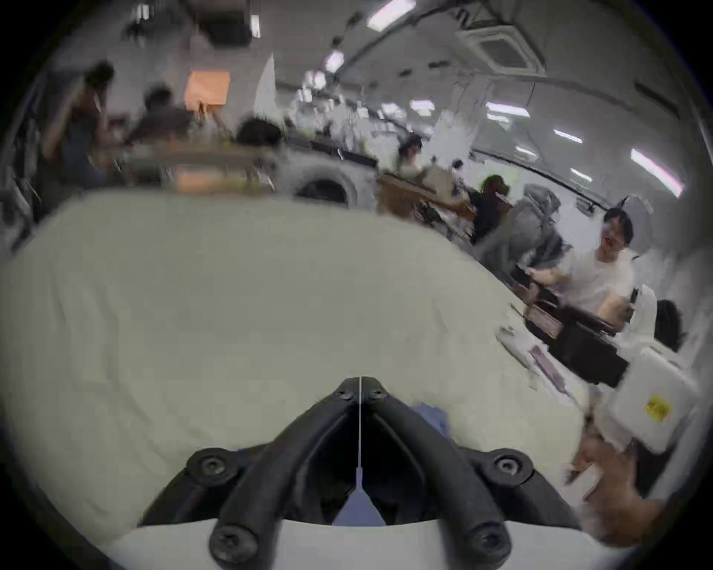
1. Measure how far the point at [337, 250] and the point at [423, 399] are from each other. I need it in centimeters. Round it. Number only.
41
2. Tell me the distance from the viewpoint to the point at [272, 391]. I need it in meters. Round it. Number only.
0.21
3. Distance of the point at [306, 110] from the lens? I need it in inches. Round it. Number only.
206
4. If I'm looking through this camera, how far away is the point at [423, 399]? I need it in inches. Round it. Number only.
10
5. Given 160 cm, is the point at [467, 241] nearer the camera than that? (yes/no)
yes
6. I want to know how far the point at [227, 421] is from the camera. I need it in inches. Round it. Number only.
6
